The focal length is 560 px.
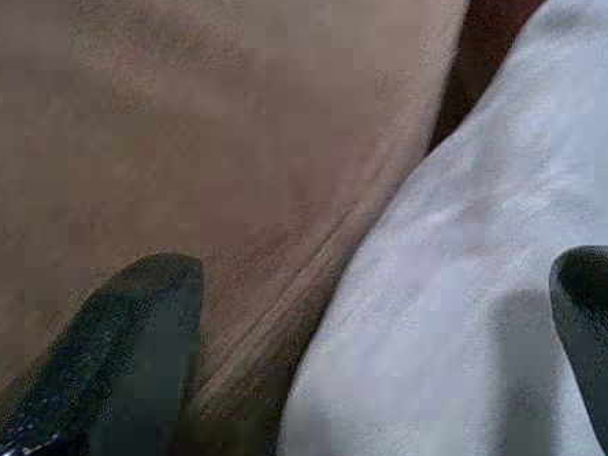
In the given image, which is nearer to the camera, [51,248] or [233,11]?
[51,248]

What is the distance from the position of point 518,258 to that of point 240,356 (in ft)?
0.234

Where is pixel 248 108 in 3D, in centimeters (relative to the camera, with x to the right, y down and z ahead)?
(-1.5, -3.2, 15.3)

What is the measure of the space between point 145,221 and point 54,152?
2.9cm

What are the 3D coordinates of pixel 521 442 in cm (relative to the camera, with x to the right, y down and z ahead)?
(4.4, 4.3, 11.0)

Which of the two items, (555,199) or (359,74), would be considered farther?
(359,74)

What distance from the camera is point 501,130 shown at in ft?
0.538

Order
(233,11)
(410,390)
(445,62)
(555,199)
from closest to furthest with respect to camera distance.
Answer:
(410,390) < (555,199) < (233,11) < (445,62)

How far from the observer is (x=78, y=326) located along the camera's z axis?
0.075 m

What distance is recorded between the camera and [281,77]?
6.23 inches

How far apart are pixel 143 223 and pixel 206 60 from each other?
4.9cm

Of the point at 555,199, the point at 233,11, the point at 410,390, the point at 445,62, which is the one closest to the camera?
the point at 410,390

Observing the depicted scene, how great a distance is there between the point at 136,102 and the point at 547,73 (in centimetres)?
12.4

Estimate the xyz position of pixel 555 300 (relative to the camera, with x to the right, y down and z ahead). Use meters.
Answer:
(0.046, 0.013, 0.100)

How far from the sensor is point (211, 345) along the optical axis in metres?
0.137

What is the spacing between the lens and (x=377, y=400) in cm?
11.8

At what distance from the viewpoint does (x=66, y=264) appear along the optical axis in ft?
0.432

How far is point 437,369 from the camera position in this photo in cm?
11.8

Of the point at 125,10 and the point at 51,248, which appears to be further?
the point at 125,10

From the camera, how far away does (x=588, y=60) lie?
0.168 m

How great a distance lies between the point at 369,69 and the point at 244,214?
0.063m

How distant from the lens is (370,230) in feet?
0.532
